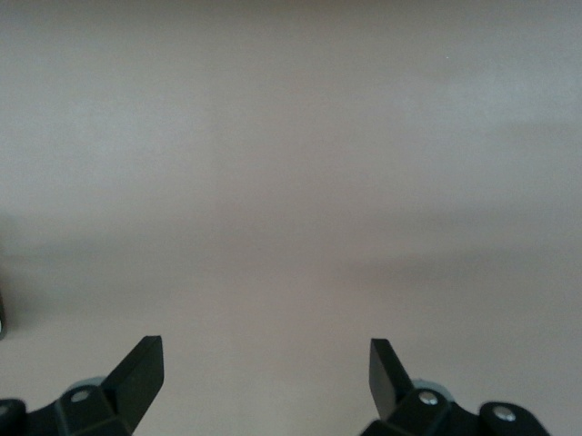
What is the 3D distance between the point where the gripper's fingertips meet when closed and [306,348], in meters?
0.448

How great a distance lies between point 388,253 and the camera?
557 millimetres

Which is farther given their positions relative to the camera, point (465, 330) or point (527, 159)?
point (465, 330)

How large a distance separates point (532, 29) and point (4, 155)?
2.631 ft

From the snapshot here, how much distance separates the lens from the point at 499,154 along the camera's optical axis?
532 millimetres

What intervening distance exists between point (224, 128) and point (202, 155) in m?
0.052

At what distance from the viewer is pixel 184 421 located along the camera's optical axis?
0.605 metres

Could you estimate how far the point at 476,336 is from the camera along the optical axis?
22.88 inches

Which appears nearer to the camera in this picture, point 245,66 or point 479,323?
point 245,66

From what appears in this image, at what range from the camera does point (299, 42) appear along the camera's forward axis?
0.503 m

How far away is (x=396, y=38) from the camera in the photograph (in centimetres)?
50.3

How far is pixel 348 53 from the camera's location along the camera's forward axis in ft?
1.661

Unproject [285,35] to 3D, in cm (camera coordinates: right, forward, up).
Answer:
(-1.0, 50.1, 26.3)

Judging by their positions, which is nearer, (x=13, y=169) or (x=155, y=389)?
(x=155, y=389)

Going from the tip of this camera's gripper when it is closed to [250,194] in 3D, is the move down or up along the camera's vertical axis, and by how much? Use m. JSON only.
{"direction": "up", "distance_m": 0.097}

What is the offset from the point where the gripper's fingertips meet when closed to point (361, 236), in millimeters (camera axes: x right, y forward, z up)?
(118, 388, 33)

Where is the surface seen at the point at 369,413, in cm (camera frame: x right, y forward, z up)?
(13.2, 60.5, -33.7)

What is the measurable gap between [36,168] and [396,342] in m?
0.631

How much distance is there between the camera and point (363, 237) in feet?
1.811

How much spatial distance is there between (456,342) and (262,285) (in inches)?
13.31

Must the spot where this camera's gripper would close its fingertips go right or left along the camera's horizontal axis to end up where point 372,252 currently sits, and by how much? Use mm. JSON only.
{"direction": "right", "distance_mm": 136}

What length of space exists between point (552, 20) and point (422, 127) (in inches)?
9.18

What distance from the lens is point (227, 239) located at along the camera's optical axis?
551mm

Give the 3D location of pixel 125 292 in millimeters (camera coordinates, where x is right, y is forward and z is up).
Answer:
(-271, 564, -117)

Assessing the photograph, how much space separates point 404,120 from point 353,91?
87mm
